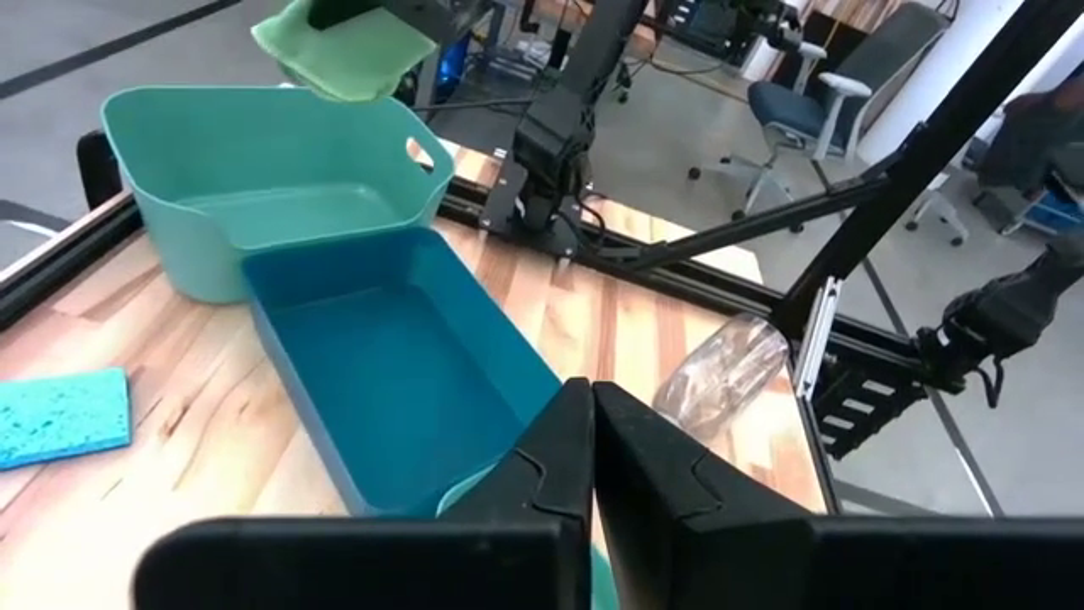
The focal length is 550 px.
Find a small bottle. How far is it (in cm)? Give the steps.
Position in the image: (724, 373)
Edge pixels: (695, 349), (749, 400)
Size in the image = sqrt((749 - 695)^2 + (400 - 349)^2) = 74 px
Real size: about 7.1 cm
Depth = focal length * real size / size in the image = 550 * 7.1 / 74 = 52.8 cm
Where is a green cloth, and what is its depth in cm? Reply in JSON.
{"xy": [351, 60], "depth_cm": 41.5}
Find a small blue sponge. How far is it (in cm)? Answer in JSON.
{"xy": [65, 421], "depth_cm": 36.3}
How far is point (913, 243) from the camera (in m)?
3.37
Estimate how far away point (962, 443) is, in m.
2.17
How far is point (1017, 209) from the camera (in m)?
3.68
